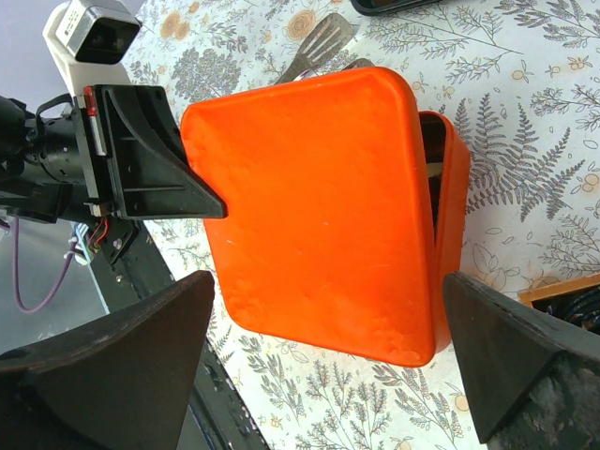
the orange box located at [305, 150] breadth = 205 mm
distance between the fork-like utensil located at [330, 35] and the orange box located at [305, 150] = 264 mm
closer to viewer the orange box located at [305, 150] vs the fork-like utensil located at [330, 35] = The orange box
